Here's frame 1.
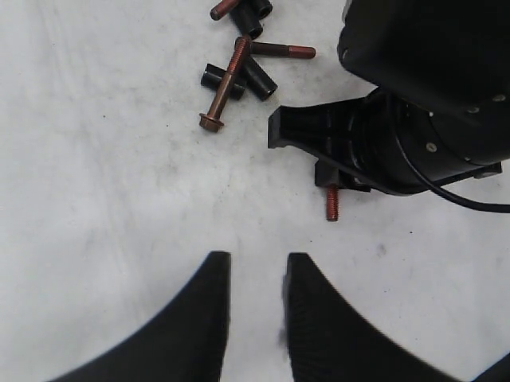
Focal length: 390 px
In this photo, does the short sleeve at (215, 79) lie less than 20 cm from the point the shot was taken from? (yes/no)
no

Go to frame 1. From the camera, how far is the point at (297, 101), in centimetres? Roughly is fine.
34 cm

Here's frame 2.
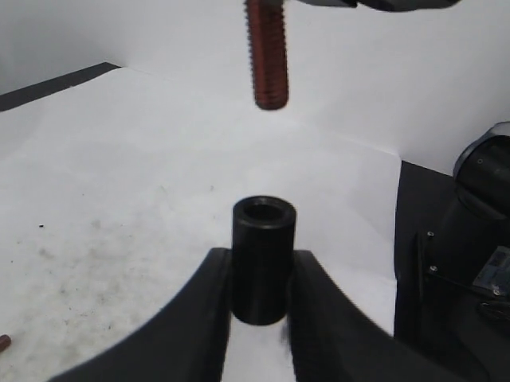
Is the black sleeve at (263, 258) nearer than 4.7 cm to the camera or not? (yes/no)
no

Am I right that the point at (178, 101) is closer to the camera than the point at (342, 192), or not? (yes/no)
no

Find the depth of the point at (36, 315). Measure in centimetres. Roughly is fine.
33 cm

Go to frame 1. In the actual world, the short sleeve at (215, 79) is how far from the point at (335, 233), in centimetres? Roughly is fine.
15 cm

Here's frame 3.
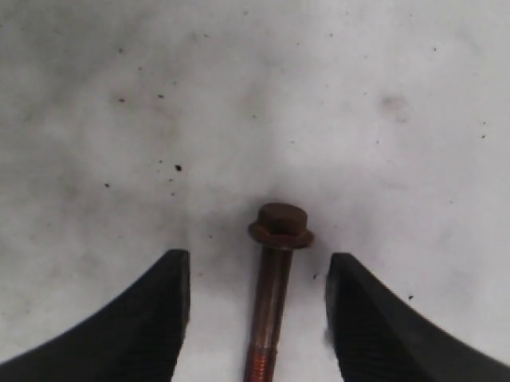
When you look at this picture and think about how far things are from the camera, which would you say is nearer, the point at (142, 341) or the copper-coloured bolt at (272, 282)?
the point at (142, 341)

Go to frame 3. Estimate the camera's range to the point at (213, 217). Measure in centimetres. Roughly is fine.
13 cm

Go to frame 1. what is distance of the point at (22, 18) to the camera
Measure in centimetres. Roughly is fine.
28 cm

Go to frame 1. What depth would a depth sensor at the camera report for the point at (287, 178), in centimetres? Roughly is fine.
31 cm

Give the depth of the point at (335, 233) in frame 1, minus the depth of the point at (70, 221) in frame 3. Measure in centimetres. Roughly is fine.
19 cm

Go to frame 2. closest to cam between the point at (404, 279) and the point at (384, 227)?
the point at (404, 279)

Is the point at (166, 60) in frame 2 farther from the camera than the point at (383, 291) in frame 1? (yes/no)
yes

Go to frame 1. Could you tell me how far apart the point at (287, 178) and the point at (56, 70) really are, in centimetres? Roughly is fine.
19 cm

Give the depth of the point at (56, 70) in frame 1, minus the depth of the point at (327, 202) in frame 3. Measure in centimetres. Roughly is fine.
15 cm

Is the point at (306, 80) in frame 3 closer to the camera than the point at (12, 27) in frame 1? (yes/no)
yes

